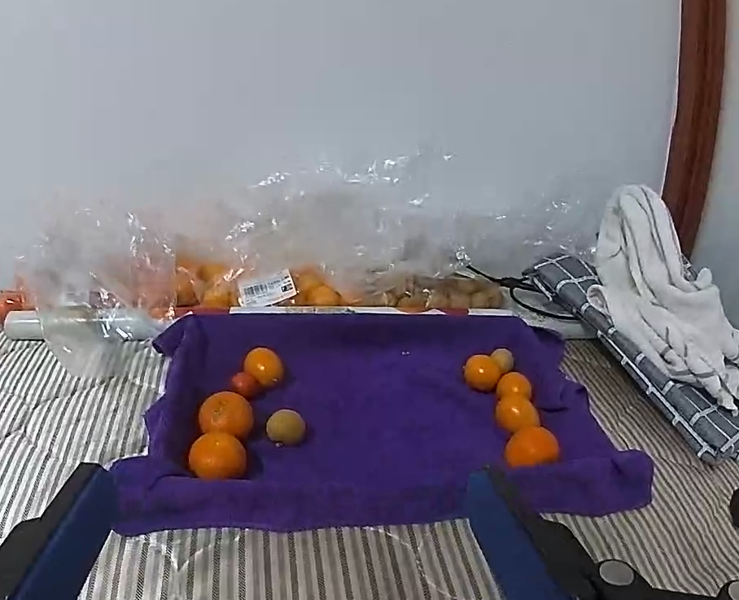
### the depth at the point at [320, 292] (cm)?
Approximately 51.9 cm.

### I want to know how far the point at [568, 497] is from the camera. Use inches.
Approximately 12.7 in.

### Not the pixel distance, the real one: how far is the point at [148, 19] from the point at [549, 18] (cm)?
Approximately 48.7 cm.

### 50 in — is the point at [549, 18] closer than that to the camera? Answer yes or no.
Yes.

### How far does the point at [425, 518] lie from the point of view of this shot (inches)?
Approximately 12.2 in.

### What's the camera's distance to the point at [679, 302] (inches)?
Approximately 17.5 in.

